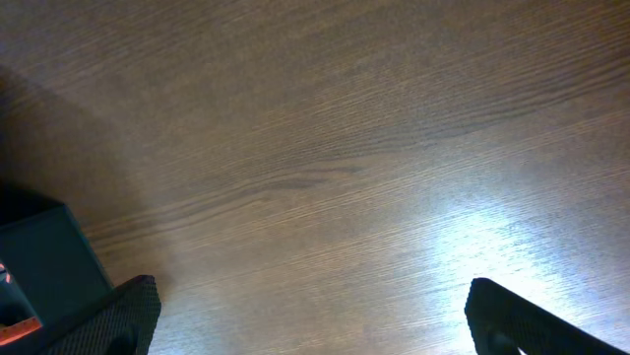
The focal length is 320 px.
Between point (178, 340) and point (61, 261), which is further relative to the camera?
point (178, 340)

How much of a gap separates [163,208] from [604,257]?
1.495 ft

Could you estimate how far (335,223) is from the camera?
33.0cm

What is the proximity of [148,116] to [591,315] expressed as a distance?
50.2cm

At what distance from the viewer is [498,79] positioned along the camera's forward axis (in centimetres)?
28.7

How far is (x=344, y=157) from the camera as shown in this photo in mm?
314

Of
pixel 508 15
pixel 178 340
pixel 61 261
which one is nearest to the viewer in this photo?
pixel 508 15

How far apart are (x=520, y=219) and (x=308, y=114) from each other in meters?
0.233

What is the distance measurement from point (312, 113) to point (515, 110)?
0.615 feet

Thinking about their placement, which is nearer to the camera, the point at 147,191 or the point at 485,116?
the point at 485,116

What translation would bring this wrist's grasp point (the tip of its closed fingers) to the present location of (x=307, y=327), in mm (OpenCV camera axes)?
(-5, 137, 267)

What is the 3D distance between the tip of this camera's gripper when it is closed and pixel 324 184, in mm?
229

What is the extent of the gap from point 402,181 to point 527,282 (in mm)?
172

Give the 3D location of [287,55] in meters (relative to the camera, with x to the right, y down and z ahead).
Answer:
(-0.022, -0.112, 0.297)

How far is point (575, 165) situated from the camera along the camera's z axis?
299 millimetres

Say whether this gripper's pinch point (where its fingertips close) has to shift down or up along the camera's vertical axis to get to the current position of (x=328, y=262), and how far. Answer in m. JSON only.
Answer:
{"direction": "down", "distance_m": 0.057}

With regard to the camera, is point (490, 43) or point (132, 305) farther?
point (490, 43)

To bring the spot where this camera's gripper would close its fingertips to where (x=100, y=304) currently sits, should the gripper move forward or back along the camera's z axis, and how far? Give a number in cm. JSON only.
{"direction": "back", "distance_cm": 2.2}

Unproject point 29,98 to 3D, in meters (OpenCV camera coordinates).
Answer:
(-0.292, -0.081, 0.326)

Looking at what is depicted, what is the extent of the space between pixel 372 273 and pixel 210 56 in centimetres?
27.3

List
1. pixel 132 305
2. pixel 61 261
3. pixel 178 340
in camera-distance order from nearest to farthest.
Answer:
pixel 132 305 → pixel 61 261 → pixel 178 340

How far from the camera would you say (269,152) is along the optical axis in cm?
31.9

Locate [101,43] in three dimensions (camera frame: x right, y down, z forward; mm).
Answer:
(-205, -129, 308)

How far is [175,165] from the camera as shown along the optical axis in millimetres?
330

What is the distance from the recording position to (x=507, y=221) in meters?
0.316

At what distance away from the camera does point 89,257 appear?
359mm

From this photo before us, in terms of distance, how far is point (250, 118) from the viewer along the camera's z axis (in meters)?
0.313
